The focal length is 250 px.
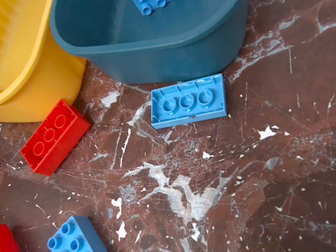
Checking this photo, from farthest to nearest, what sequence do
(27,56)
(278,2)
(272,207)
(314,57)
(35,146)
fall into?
(27,56) → (35,146) → (278,2) → (314,57) → (272,207)

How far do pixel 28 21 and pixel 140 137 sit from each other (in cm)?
23.8

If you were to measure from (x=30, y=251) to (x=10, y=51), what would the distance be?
239 mm

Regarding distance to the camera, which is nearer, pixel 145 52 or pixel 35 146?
pixel 145 52

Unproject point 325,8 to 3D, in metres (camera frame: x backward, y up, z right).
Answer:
(-0.207, 0.088, 0.129)

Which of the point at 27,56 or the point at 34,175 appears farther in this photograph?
the point at 27,56

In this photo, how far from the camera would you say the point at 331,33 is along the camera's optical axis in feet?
0.647

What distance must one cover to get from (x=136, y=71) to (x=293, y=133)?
13.2cm

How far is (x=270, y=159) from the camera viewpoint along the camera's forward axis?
18.1 cm

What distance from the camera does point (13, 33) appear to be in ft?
1.190

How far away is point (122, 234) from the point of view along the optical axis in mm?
207

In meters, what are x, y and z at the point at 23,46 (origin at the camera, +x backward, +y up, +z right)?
(-0.346, 0.089, -0.179)

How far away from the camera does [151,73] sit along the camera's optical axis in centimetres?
21.4

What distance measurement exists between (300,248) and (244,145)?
8.0 centimetres

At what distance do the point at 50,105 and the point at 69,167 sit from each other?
5.8 centimetres

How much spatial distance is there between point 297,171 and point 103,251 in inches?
6.51

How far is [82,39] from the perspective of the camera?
0.811ft

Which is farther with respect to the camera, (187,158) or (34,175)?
(34,175)

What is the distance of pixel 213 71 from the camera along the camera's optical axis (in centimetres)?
21.0

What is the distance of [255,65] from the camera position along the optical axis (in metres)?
0.214

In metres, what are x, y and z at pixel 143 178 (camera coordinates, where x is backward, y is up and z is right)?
(-0.218, -0.045, -0.021)

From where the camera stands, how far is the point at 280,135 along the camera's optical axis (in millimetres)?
185

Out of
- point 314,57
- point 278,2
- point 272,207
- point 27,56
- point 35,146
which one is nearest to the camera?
point 272,207
